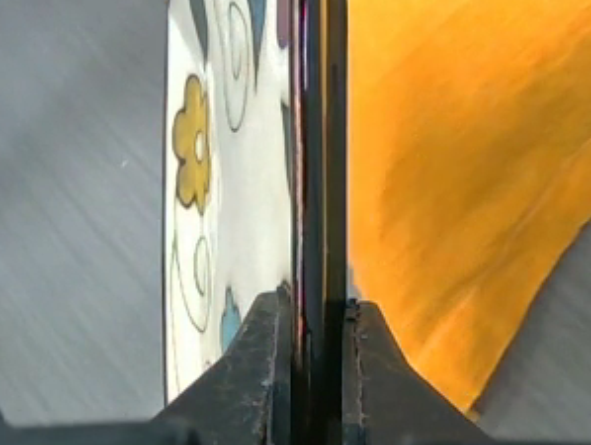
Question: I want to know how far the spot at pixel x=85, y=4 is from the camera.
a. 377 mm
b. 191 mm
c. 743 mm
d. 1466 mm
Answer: c

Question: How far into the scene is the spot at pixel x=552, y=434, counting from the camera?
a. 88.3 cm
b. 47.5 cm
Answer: b

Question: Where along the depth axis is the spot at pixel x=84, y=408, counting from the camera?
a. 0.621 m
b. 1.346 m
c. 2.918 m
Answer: a

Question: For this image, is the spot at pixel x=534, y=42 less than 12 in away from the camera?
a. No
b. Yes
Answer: a

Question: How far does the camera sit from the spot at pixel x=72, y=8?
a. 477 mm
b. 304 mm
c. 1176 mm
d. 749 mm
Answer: d

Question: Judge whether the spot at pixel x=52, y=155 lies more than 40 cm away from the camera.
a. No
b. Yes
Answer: b

